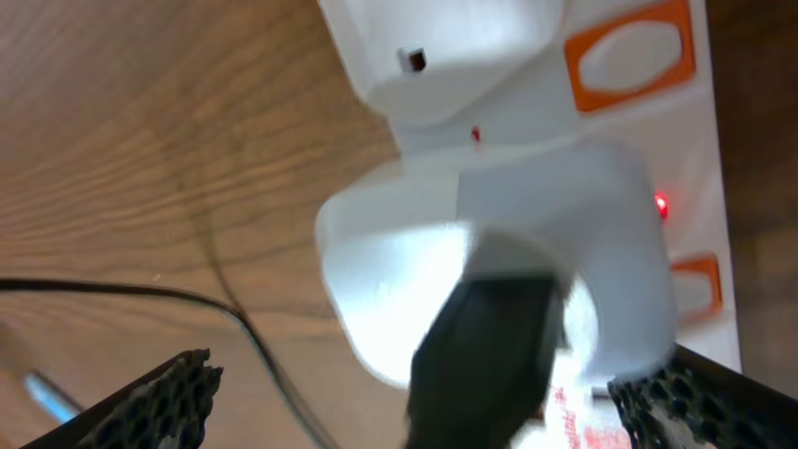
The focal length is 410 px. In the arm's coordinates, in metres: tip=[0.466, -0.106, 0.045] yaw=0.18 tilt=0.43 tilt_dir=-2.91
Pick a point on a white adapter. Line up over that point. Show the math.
White adapter: pixel (500, 237)
Going straight down, the gripper lands at: (394, 371)
Gap right in the picture ≈ 0.021 m
Gap up in the picture ≈ 0.043 m
Picture right, in the arm's axes = (cos(yaw), sin(yaw)) = (cos(0.18), sin(0.18)) = (0.984, 0.179)
Picture up, in the arm's axes = (-sin(yaw), cos(yaw)) = (-0.179, 0.984)
Move = gap right × picture right + gap up × picture up = 0.021 × (0.984, 0.179) + 0.043 × (-0.179, 0.984) = (0.013, 0.046) m
Goal = tip + move = (0.466, -0.106) + (0.013, 0.046) = (0.479, -0.060) m
Distance to move = √(0.013² + 0.046²) = 0.048 m
Lined up before the move (within 0.02 m)? 0.048 ≥ 0.02, so no
